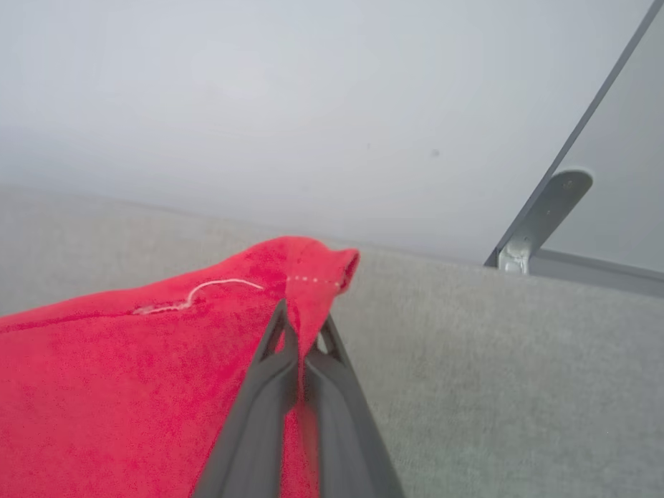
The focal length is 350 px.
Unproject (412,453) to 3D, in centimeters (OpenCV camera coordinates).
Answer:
(4.0, 10.3, 18.3)

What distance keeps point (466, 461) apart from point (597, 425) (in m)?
0.074

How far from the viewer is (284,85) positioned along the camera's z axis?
316mm

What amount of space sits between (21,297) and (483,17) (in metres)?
0.368

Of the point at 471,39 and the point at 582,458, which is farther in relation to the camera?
the point at 471,39

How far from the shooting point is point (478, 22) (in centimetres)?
24.7

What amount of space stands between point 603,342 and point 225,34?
1.139 feet

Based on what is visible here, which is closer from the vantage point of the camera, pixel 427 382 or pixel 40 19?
pixel 427 382

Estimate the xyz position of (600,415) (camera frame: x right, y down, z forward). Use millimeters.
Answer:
(143, 89, 199)

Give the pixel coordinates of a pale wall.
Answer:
[198, 96]

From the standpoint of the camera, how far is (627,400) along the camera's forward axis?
8.05 inches

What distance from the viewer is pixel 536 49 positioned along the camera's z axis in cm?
25.6

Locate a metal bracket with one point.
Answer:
[538, 217]

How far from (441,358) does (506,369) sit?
0.036 m

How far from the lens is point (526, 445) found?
0.619 feet

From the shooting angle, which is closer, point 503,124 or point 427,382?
point 427,382

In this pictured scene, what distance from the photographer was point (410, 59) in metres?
0.279

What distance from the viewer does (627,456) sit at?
0.188 metres

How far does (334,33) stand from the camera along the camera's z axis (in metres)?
0.270
